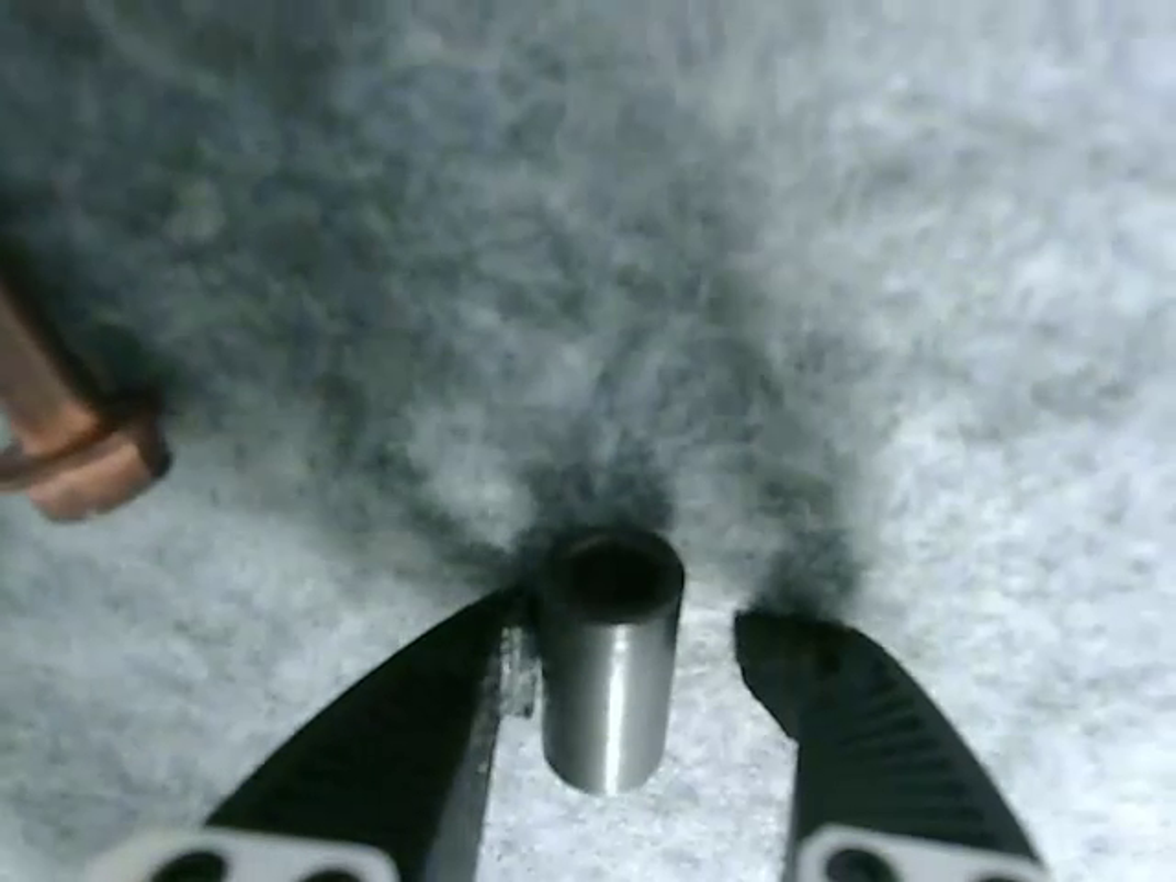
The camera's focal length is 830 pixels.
Is the breadth of the steel sleeve smaller than 3 cm?
(1) No
(2) Yes
2
